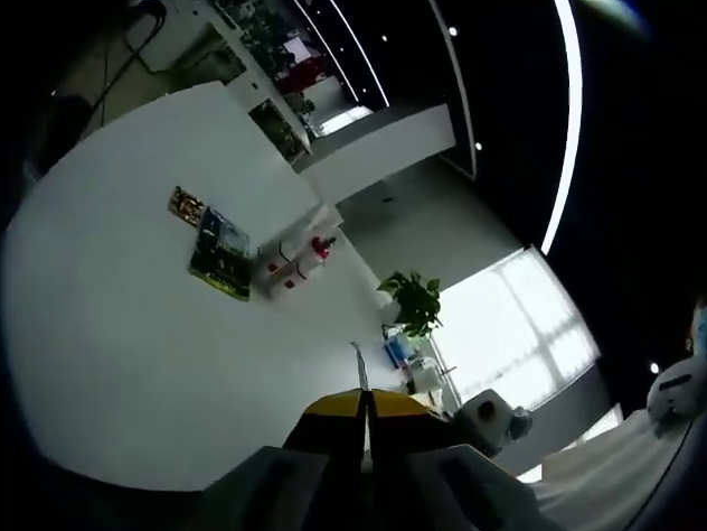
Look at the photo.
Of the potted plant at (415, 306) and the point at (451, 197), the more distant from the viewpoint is the point at (451, 197).
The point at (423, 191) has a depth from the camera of 3.28 m.
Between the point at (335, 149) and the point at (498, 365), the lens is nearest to the point at (498, 365).
